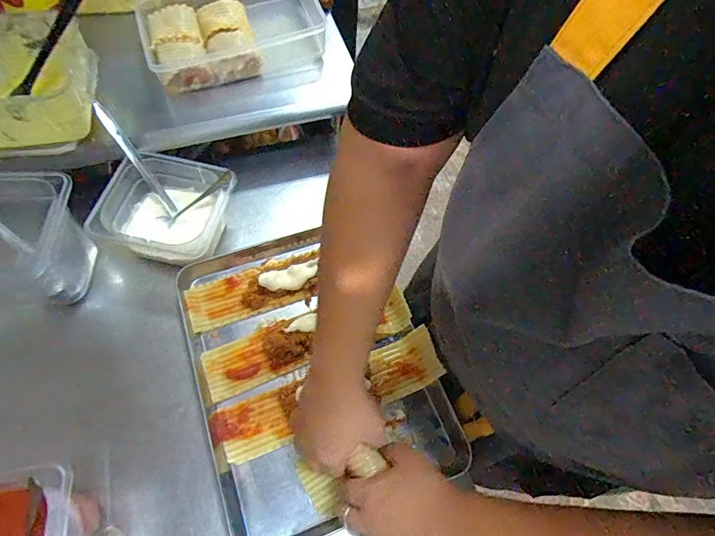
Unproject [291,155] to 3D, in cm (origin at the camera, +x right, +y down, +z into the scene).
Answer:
(-12.3, -20.7, 76.3)

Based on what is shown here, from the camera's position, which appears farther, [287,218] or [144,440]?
[287,218]

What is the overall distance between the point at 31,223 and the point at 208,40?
39.2cm

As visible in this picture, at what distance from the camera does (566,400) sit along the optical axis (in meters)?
0.297

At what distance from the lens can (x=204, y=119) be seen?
2.116 feet

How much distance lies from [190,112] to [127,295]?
299 mm

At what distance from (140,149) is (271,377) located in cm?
39.3

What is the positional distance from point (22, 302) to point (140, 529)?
0.337 m

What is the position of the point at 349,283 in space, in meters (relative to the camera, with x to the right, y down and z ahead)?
(-0.008, 0.015, 0.404)

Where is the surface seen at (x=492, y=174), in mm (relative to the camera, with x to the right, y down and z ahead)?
(90, -63, 282)

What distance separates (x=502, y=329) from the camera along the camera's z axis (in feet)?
1.018

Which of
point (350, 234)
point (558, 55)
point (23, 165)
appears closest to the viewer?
point (558, 55)

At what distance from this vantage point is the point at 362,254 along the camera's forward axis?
0.408 m

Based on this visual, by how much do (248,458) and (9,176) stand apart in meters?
0.477

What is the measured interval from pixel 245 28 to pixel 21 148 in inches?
15.39

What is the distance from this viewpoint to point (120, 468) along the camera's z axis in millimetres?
502

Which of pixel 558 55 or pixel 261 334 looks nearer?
pixel 558 55

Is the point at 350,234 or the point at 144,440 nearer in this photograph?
the point at 350,234

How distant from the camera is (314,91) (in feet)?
2.415

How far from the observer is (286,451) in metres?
0.530

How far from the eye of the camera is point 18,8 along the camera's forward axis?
0.669 meters

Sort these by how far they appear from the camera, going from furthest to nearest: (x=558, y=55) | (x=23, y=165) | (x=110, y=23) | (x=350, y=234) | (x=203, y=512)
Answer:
(x=110, y=23), (x=23, y=165), (x=203, y=512), (x=350, y=234), (x=558, y=55)

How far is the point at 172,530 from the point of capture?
485 mm
